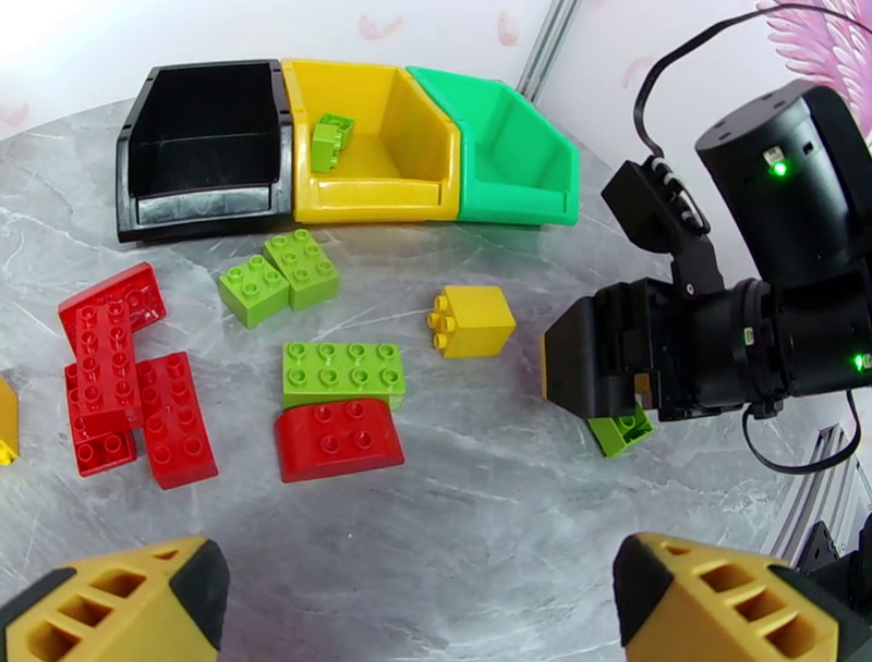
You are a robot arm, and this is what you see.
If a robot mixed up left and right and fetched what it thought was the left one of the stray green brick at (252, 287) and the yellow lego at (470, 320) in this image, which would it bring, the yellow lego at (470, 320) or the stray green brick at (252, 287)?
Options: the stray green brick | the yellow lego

the yellow lego

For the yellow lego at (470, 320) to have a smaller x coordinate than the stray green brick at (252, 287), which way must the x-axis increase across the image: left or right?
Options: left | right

left

